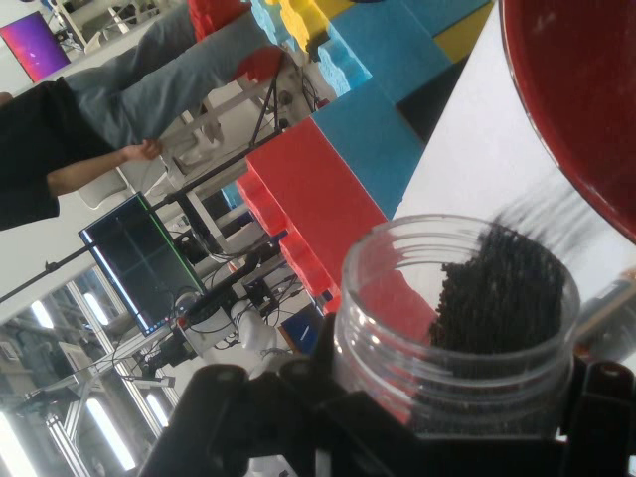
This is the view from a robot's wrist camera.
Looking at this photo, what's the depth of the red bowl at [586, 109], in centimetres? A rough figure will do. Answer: Its depth is about 24 cm.
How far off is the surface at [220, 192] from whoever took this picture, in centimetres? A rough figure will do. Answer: Roughly 361 cm.
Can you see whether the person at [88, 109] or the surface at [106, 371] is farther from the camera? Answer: the surface at [106, 371]
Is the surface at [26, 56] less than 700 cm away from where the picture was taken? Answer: Yep
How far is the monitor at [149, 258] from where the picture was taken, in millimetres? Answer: Its depth is about 2336 mm.
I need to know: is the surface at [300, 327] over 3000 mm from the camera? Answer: Yep
